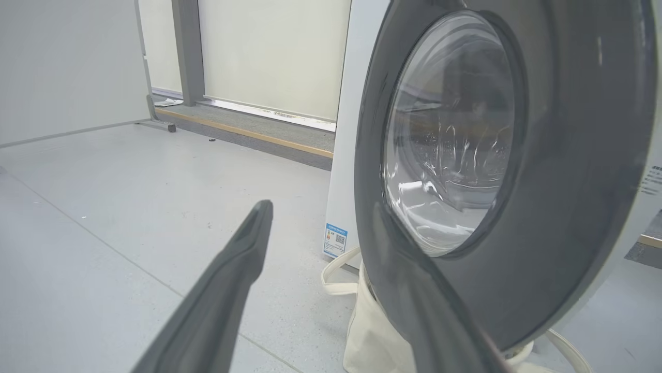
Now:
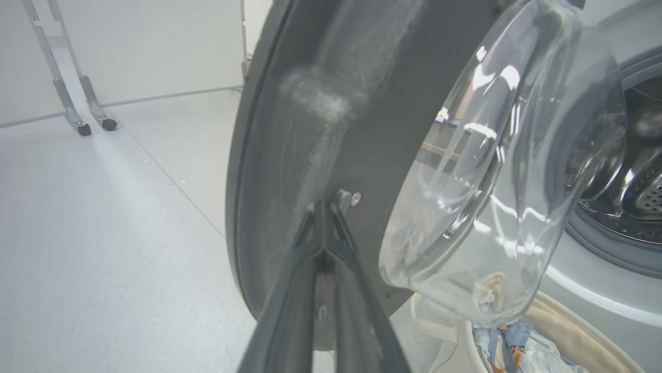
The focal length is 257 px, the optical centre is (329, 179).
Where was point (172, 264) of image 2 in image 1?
[78, 300]
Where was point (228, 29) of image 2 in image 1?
[129, 63]
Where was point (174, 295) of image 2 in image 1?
[83, 330]
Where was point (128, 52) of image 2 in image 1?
[10, 90]
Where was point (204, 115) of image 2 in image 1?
[106, 151]
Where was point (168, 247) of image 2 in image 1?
[72, 284]
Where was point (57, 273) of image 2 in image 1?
out of view
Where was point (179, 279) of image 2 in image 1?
[87, 313]
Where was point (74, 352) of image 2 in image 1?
out of view
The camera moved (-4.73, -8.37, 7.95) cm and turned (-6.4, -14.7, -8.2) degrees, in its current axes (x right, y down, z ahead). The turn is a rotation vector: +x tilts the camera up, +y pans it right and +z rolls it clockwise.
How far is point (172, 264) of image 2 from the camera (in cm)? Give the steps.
Same point in image 1: (78, 300)
Lens distortion: too large to triangulate
Depth ≈ 66.2 cm
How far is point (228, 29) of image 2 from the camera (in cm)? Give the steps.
Same point in image 1: (129, 63)
Lens distortion: small
Corrected for the turn = (129, 63) rotated by (6.4, 14.7, 8.2) degrees = (229, 25)
Parallax in y = 25 - 29 = -4 px, too small to triangulate
Depth ≈ 150.5 cm
